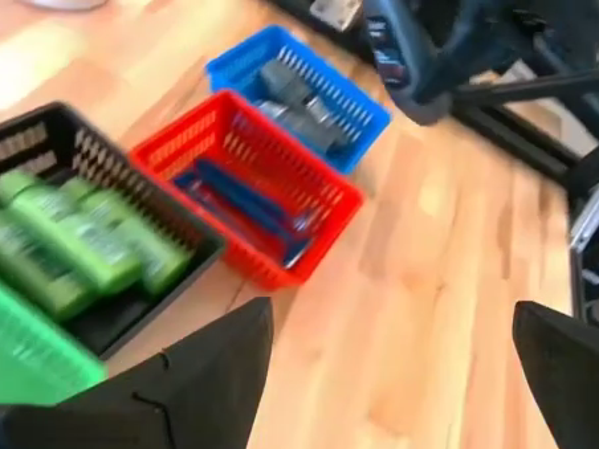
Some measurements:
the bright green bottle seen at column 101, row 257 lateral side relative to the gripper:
left
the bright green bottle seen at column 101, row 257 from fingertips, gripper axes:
17.5 cm to the left, then 4.8 cm down, then 15.8 cm forward
